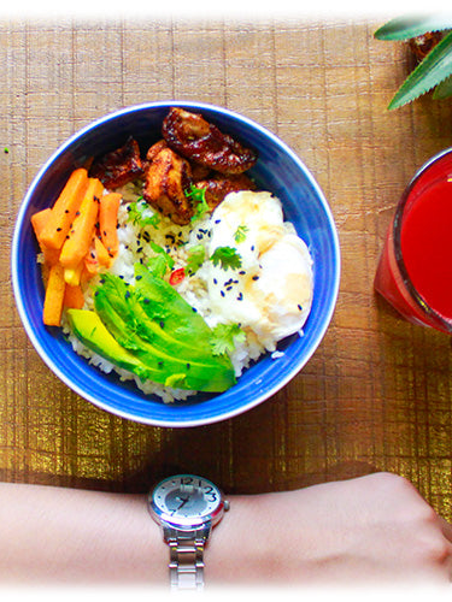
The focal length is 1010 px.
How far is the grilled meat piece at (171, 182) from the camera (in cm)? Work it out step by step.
Edge pixels: (165, 141), (169, 219)
True size ~ 4.0 cm
Apparent size = sqrt((169 - 165)**2 + (219 - 141)**2) = 78 px
Depth = focal length * true size / apparent size = 1010 * 4.0 / 78 = 51.8 cm
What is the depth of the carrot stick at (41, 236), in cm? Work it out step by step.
Edge pixels: (40, 210), (49, 266)
True size ~ 2.9 cm
Apparent size = sqrt((49 - 40)**2 + (266 - 210)**2) = 57 px
Depth = focal length * true size / apparent size = 1010 * 2.9 / 57 = 51.4 cm
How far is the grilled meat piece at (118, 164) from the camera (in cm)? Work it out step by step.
Edge pixels: (93, 176), (139, 146)
True size ~ 2.9 cm
Apparent size = sqrt((139 - 93)**2 + (176 - 146)**2) = 55 px
Depth = focal length * true size / apparent size = 1010 * 2.9 / 55 = 53.3 cm
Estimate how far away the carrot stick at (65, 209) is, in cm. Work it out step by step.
Edge pixels: (86, 171), (41, 245)
True size ~ 4.4 cm
Apparent size = sqrt((86 - 41)**2 + (245 - 171)**2) = 87 px
Depth = focal length * true size / apparent size = 1010 * 4.4 / 87 = 51.1 cm
